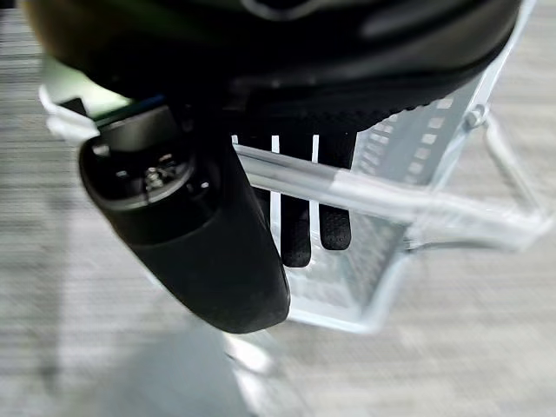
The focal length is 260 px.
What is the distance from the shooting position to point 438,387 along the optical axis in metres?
0.58

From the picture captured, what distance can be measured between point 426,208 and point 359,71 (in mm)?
164

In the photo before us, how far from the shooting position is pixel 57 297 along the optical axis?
1.947ft

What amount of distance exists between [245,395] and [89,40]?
67.1 centimetres

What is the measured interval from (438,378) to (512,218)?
1.797 ft

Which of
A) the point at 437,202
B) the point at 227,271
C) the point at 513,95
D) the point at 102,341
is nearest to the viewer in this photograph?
the point at 227,271

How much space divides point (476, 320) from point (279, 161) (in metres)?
0.74

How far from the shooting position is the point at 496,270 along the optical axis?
63.3 cm

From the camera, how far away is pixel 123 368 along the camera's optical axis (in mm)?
571

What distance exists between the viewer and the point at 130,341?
1.908 feet

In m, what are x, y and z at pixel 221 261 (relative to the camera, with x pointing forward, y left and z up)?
(0.070, 0.015, -0.012)

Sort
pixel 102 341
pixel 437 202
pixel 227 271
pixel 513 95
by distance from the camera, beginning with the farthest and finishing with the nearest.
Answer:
pixel 513 95 → pixel 102 341 → pixel 437 202 → pixel 227 271

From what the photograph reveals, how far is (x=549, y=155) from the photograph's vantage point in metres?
0.69

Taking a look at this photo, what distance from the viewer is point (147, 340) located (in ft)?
1.91

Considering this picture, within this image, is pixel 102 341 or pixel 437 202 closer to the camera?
pixel 437 202

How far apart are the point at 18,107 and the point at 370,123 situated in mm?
957

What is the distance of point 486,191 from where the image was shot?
670mm

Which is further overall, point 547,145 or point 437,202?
point 547,145

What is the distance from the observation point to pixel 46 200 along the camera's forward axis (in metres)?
0.63

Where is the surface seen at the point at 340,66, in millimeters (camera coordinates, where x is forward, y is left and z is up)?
(48, -12, 28)

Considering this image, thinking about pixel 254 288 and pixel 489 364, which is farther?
pixel 489 364

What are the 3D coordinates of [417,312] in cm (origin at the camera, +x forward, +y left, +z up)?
(61.3, -32.9, -22.2)

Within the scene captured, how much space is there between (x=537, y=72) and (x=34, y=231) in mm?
1411
